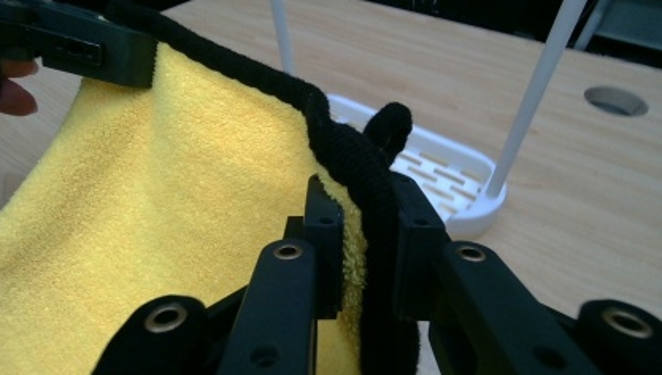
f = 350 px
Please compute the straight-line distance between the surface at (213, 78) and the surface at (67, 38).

~2.3 inches

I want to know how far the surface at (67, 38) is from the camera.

~5.3 inches

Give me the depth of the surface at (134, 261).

~5.6 inches

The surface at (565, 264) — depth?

~7.8 inches

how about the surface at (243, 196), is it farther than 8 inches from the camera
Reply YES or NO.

NO

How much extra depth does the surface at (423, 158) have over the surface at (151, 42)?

~3.9 inches

